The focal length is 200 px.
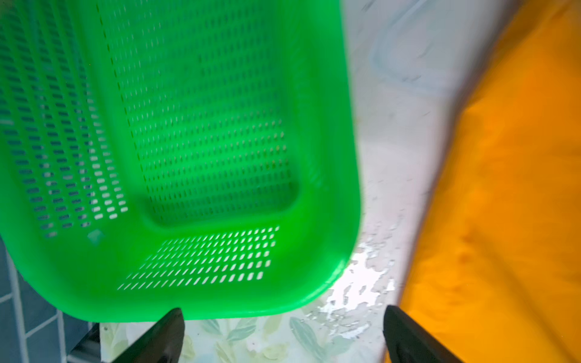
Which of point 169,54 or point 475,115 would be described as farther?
point 169,54

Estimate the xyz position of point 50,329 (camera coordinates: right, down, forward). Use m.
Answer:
(-0.328, 0.174, 0.284)

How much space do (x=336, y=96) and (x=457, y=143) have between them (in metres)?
0.146

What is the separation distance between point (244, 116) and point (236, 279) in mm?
143

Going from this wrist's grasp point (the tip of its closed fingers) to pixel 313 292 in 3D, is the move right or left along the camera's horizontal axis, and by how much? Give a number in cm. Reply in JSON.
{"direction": "right", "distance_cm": 1.8}

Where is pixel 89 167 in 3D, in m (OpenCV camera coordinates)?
(-0.197, -0.028, 0.207)

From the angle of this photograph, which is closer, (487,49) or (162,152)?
(487,49)

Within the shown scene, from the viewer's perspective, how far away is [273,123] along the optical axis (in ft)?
0.661

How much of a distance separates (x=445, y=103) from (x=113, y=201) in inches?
13.22

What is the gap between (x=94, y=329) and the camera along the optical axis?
12.36 inches

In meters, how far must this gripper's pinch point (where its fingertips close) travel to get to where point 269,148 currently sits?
0.148

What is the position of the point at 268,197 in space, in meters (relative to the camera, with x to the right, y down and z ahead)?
(-0.016, 0.003, 0.215)

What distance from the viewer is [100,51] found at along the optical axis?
212 millimetres

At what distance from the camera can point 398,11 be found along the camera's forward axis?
16.9 cm

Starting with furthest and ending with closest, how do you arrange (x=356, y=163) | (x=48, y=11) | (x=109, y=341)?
(x=109, y=341)
(x=48, y=11)
(x=356, y=163)

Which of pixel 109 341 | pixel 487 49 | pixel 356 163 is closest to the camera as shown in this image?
pixel 356 163

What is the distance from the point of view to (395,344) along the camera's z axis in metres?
0.082

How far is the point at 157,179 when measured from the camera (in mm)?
233

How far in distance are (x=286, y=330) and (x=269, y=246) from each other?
135mm

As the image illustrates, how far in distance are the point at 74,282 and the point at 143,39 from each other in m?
0.217

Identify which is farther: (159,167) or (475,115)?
(159,167)

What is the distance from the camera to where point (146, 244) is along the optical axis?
0.730 feet

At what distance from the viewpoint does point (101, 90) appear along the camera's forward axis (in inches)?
8.62

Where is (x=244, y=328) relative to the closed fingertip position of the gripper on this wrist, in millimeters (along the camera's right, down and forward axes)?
(-49, 105, 163)

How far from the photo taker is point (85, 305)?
0.154 metres

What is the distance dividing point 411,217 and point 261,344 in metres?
0.225

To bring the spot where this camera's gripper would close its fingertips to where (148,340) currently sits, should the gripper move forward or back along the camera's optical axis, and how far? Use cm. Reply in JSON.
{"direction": "back", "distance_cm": 2.3}
